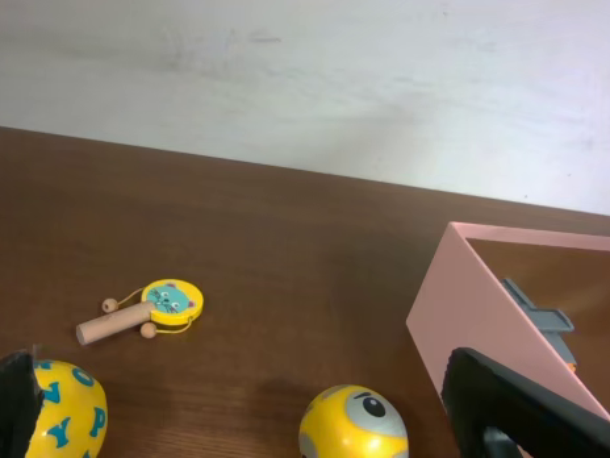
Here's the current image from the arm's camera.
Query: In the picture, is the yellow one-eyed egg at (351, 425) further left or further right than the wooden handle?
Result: Right
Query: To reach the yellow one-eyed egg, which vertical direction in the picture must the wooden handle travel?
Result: Down
